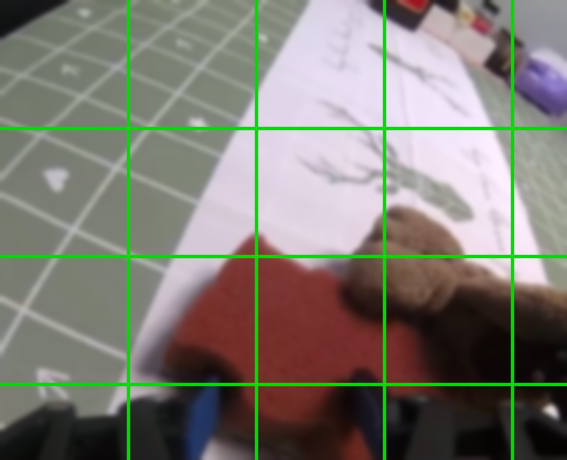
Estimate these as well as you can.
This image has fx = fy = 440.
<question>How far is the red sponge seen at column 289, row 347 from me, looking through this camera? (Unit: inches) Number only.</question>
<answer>6.3</answer>
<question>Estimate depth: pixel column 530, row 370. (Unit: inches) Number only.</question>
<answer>5.9</answer>
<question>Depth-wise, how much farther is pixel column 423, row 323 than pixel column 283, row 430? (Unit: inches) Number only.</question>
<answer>1.7</answer>
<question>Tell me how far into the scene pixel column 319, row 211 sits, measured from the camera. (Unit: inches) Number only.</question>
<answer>10.7</answer>
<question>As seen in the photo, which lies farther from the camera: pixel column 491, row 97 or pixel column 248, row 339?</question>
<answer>pixel column 491, row 97</answer>
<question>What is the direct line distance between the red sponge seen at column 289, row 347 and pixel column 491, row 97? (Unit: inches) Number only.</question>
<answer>26.8</answer>
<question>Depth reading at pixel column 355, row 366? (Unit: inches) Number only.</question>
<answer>6.5</answer>
